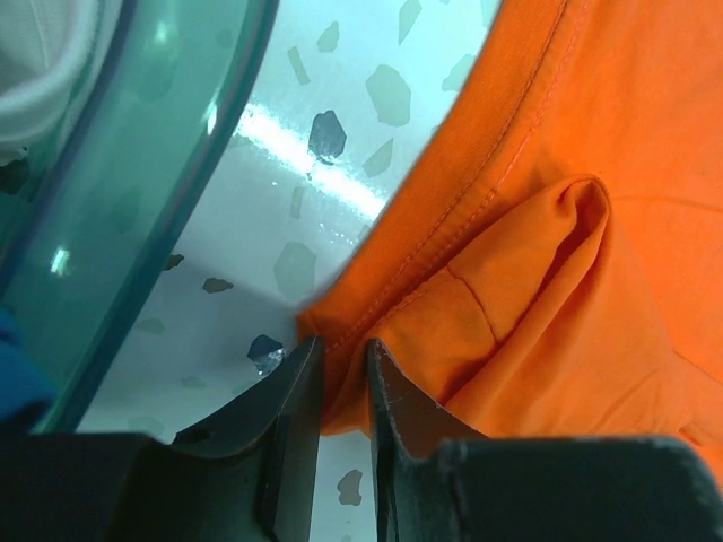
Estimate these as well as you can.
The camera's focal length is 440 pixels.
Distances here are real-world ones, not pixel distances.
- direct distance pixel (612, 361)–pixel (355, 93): 0.166 m.
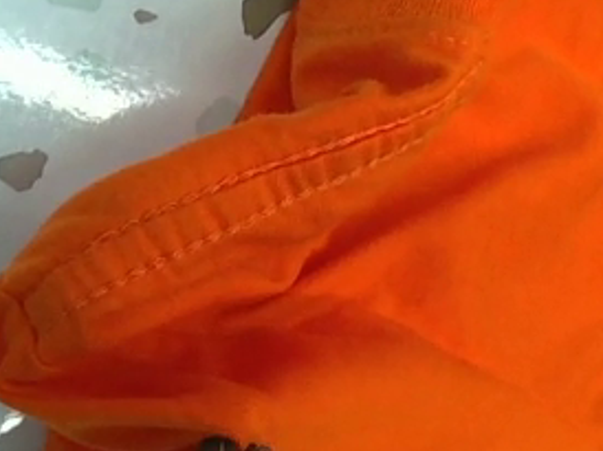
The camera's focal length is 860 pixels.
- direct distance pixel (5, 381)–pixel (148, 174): 0.049 m.
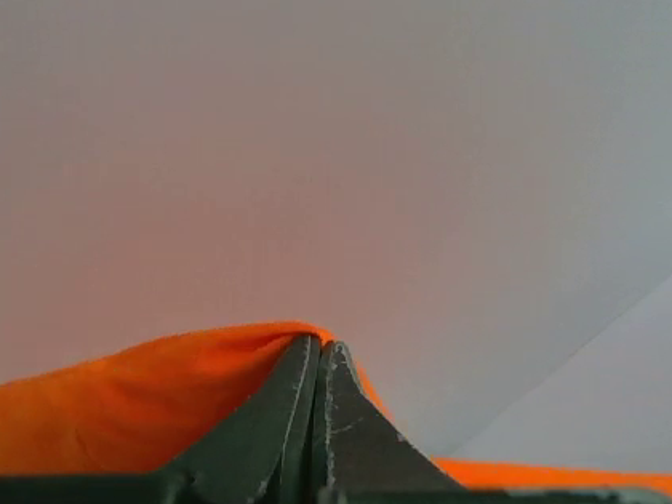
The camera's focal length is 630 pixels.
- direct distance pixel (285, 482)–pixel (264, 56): 0.296 m.
